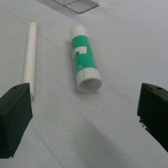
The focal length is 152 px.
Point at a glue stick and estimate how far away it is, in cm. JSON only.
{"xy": [84, 59], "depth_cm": 16.4}
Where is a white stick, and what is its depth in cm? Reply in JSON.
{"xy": [30, 52], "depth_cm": 19.3}
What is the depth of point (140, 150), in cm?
13.0
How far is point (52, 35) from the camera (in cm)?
23.4
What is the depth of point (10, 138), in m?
0.069
